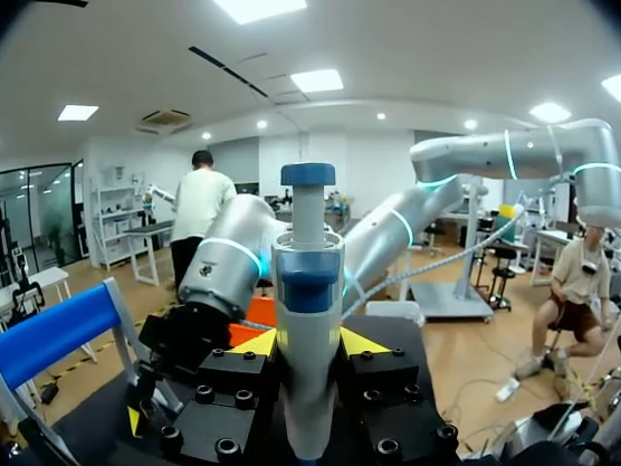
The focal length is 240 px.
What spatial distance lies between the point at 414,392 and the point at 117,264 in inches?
198.49

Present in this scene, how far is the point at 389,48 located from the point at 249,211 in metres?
2.509

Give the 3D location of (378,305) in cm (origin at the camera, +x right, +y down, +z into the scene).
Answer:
(52.1, 55.4, 171.2)

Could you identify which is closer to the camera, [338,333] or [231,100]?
[338,333]

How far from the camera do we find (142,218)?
13.378 ft

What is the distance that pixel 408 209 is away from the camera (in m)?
0.430

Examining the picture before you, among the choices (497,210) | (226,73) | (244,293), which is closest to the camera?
(244,293)

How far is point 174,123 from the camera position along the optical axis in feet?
12.255

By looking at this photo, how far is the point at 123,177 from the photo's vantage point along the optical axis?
3628 millimetres

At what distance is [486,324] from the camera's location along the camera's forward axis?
1.655 meters

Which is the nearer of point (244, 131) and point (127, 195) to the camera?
point (127, 195)

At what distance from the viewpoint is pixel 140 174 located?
401.9 cm

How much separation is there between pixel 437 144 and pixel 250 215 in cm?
39.8

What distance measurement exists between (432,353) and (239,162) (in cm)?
574.9

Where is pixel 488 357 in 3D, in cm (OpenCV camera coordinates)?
(137.3, 92.8, 124.4)

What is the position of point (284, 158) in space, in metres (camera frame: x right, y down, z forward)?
(-0.616, -1.781, 5.428)

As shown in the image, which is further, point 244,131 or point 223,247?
point 244,131

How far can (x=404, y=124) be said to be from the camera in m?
4.333

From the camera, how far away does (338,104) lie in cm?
341.6

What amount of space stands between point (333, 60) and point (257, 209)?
2.663 m

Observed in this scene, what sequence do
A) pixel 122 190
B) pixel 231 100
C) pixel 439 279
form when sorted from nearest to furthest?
1. pixel 439 279
2. pixel 231 100
3. pixel 122 190

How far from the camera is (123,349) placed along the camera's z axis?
0.319 metres

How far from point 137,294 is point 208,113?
321.5cm
